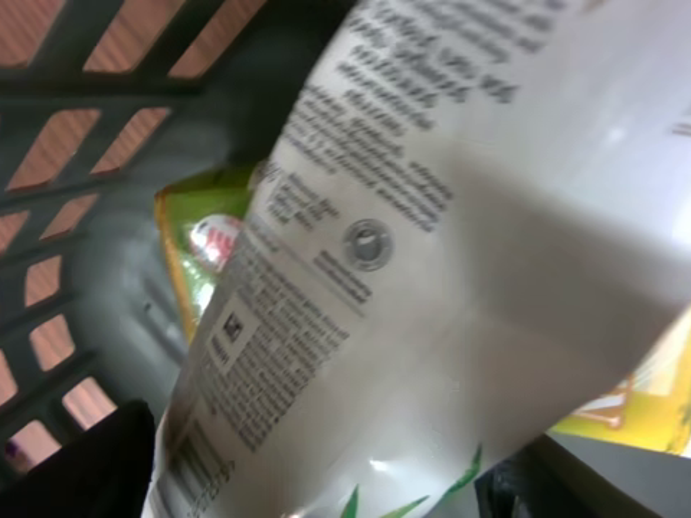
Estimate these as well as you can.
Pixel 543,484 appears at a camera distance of 6cm.
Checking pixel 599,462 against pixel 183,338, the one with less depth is pixel 599,462.
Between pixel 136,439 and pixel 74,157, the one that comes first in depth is pixel 136,439.
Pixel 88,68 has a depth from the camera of 8cm.
